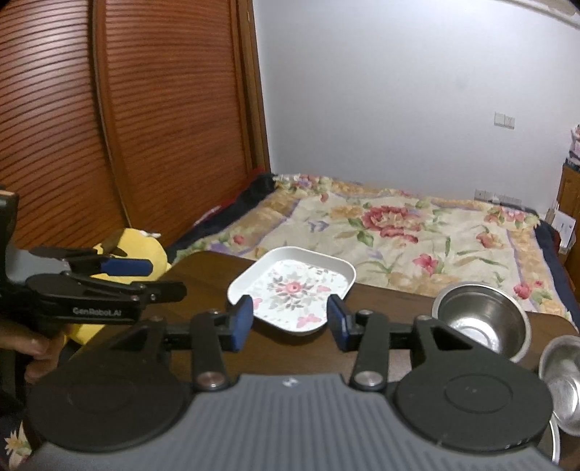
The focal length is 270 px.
Pixel (400, 141) is at a depth of 1.8 meters.
The 3D distance between pixel (203, 208) and pixel (400, 141) comes to 1.5 meters.
From the viewpoint of this photo, pixel (377, 98) is 1.7 meters away.
